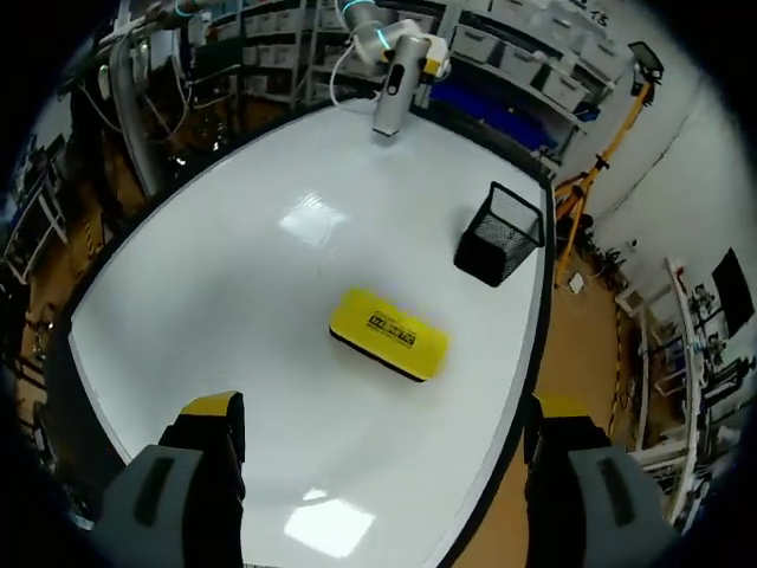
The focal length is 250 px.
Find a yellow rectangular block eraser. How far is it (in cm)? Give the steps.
Location: (367, 322)
Edges: (338, 307), (442, 364)
Apparent size = sqrt((442 - 338)^2 + (364 - 307)^2) = 119 px
Physical size ≈ 10.9 cm
Distance = focal length * physical size / apparent size = 250 * 10.9 / 119 = 22.9 cm
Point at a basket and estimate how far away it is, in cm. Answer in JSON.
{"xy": [505, 230], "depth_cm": 23.2}
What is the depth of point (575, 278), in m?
1.536
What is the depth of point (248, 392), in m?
0.194
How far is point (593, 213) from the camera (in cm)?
164.9
